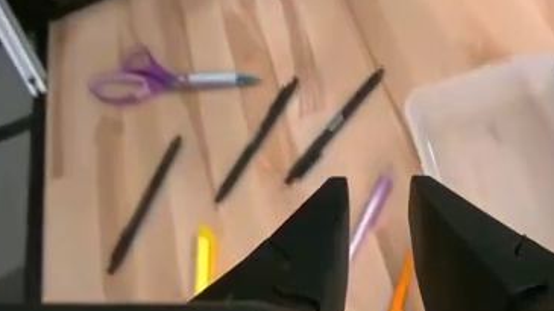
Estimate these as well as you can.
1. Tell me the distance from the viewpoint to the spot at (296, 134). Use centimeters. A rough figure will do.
About 49cm.
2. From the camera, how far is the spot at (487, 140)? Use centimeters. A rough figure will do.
Its depth is about 43cm.
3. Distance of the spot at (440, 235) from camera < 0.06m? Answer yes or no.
No.
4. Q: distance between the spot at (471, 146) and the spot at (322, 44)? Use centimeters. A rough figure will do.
Estimated: 19cm.
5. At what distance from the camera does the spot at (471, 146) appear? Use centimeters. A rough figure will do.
It's roughly 43cm from the lens.
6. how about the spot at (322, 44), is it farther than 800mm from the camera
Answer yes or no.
No.
